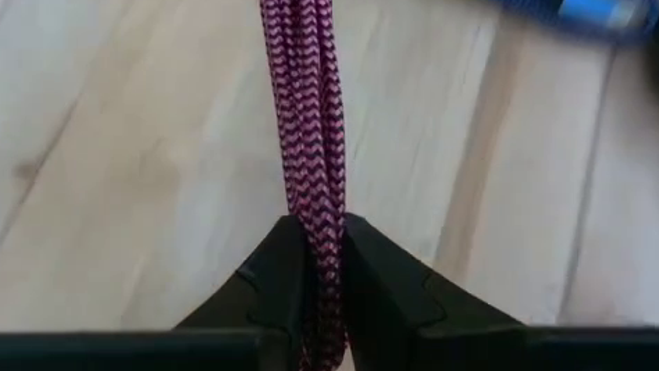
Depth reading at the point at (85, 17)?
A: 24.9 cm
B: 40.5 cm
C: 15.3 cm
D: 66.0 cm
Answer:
C
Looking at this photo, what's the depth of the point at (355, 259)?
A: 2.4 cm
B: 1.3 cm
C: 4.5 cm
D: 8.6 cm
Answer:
D
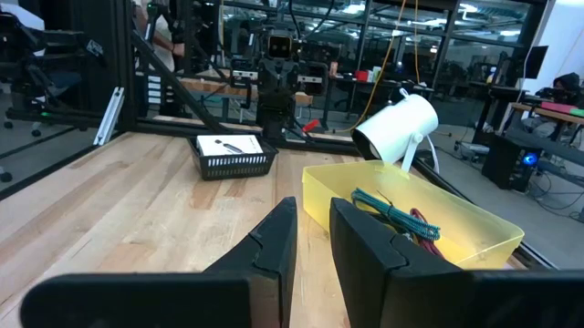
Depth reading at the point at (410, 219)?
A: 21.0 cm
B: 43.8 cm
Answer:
B
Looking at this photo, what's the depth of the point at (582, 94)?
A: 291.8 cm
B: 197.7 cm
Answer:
A
